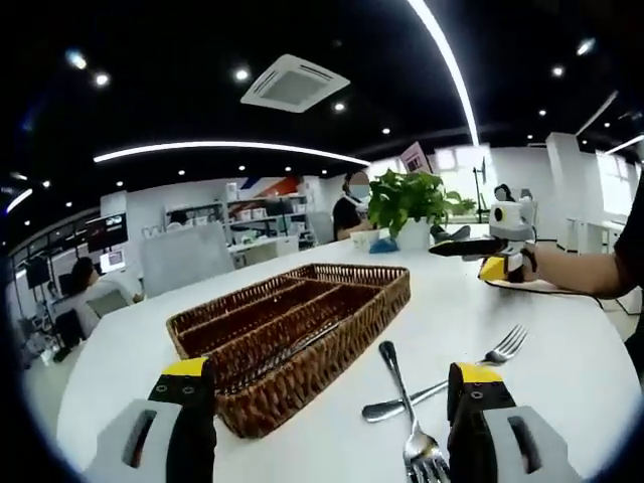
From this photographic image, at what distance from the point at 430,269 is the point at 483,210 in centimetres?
280.1

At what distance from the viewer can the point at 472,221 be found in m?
2.72

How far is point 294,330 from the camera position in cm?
26.3

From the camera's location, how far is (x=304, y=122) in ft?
9.38

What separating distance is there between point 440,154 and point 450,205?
14.038 ft

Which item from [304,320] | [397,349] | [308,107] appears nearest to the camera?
[397,349]

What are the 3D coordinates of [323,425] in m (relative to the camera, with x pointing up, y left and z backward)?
(-0.133, 0.008, -0.134)

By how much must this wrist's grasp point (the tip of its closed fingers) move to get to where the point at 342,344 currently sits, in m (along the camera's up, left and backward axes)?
(-0.033, -0.012, -0.077)

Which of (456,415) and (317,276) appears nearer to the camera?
(456,415)

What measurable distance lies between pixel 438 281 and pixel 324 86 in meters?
2.40

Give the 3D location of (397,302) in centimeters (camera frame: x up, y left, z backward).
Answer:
(-6.3, -9.9, -31.1)

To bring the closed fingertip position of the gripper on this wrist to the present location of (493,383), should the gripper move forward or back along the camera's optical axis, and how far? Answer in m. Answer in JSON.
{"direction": "back", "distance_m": 0.060}

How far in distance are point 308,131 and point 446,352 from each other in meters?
3.89

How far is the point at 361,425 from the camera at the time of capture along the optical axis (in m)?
0.13

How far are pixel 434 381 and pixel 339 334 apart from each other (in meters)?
0.10

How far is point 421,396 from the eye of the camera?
14.5cm

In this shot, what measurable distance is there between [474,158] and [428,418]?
16.302ft

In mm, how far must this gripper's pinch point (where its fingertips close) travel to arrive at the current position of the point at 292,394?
72

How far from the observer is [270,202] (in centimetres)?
407.0

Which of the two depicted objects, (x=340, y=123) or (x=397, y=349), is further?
(x=340, y=123)

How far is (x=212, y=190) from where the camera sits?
3.87 meters

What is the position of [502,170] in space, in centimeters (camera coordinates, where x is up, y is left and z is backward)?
(187.0, -349.1, -304.2)

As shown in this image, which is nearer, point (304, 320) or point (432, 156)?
point (304, 320)

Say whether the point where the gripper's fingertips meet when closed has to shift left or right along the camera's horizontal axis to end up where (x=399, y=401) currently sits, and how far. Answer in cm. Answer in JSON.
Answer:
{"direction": "right", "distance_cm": 5.9}

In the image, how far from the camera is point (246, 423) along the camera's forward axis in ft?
0.38

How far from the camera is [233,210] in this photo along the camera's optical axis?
3.89m

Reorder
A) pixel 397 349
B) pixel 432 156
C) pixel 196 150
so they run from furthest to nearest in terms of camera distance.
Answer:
pixel 432 156 > pixel 196 150 > pixel 397 349
